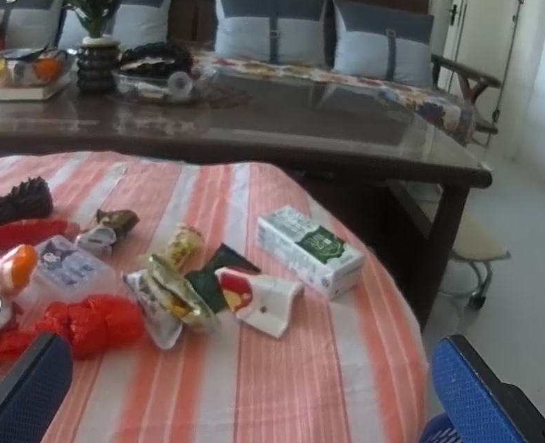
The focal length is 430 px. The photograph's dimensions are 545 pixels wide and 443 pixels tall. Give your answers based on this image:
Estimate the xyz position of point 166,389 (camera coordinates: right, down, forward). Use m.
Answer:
(-0.079, 0.128, 0.302)

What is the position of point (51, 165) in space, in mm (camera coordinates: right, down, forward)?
(-347, -87, 608)

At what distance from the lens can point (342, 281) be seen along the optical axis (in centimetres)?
41.5

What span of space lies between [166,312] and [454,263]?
1269 mm

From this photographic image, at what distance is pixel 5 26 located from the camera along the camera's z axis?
1701mm

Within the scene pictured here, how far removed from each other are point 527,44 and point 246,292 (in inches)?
119.77

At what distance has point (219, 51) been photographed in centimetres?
199.7

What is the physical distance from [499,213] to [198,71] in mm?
1631

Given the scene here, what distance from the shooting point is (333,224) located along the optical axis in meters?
0.559

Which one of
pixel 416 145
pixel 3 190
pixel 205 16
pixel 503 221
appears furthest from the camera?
pixel 205 16

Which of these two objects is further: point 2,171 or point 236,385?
point 2,171

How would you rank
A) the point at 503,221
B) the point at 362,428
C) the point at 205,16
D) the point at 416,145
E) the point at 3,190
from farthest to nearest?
the point at 205,16 > the point at 503,221 > the point at 416,145 > the point at 3,190 > the point at 362,428

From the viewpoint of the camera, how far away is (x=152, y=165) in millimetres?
647

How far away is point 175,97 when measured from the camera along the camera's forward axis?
87.1 cm

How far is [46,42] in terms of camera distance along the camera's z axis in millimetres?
1812

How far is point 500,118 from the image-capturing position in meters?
2.816

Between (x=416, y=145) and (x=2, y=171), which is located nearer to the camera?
(x=2, y=171)

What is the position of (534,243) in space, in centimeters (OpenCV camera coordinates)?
(117.7, 10.2, 166.5)

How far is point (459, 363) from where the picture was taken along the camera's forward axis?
97mm

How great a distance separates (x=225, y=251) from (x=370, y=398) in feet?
0.722

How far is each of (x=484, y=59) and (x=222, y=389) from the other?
11.113 ft

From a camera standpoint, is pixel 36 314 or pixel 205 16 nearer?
pixel 36 314

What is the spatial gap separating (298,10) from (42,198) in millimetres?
1880
